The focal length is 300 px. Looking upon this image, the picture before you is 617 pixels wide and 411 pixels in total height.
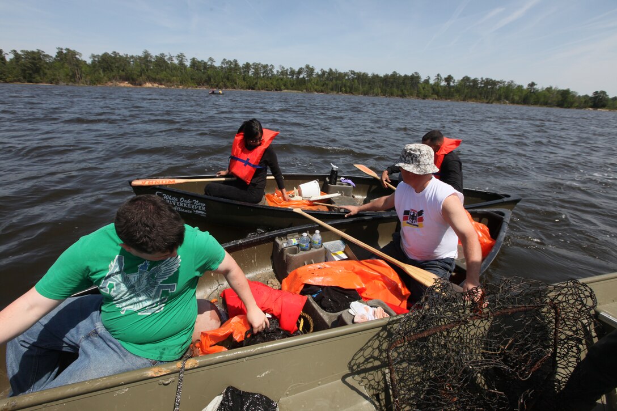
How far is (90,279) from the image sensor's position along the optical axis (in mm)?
1657

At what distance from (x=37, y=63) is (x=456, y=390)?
89.1 m

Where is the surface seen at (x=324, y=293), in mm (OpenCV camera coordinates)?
(149, 842, 2840)

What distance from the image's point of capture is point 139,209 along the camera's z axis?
1.43 meters

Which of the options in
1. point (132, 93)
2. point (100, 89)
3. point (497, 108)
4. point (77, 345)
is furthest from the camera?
point (497, 108)

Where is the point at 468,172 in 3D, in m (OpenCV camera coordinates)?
(6.34, -1.30, 11.73)

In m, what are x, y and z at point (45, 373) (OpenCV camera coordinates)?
(-1.69, 1.08, 1.91)

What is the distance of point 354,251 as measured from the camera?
170 inches

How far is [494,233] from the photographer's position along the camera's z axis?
475 cm

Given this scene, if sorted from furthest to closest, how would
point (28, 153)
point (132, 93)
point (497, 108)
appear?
point (497, 108), point (132, 93), point (28, 153)

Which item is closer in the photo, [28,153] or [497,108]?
[28,153]

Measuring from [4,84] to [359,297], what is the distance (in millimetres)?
78653

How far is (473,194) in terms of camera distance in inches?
255

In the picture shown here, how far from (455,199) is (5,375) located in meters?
3.91

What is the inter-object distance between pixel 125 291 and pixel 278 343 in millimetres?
969

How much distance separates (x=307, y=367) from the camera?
6.57 ft

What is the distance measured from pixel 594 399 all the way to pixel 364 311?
1.43m

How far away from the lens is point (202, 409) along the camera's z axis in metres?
1.80

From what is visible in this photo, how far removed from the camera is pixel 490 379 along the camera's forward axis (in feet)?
7.20

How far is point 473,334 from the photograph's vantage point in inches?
84.7

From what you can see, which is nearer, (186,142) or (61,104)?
(186,142)

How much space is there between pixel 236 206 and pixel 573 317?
431 centimetres

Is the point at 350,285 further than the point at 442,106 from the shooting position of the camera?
No
